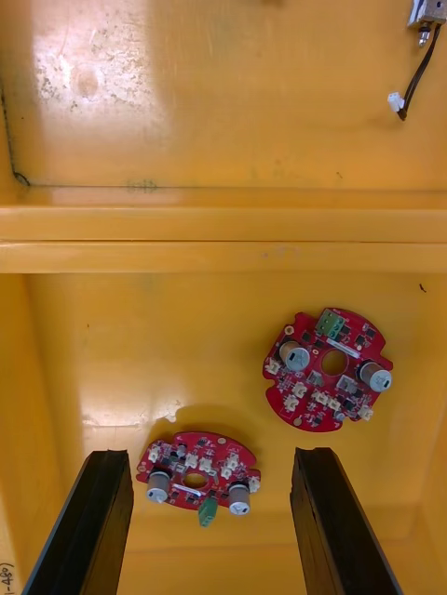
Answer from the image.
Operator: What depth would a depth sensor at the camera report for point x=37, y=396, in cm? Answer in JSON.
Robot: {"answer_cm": 25.1}
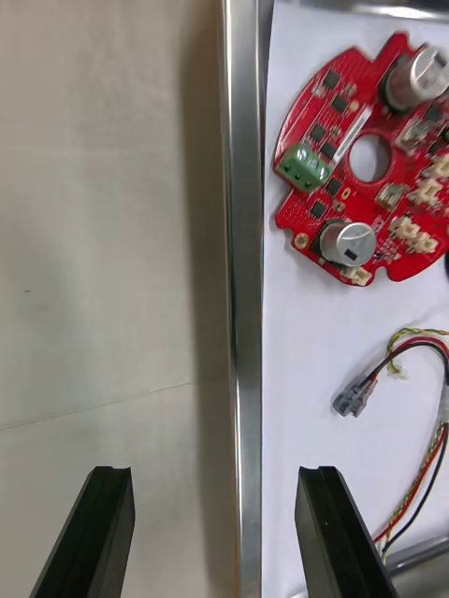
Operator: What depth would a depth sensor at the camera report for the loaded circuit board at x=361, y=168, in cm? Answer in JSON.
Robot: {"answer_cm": 15.4}
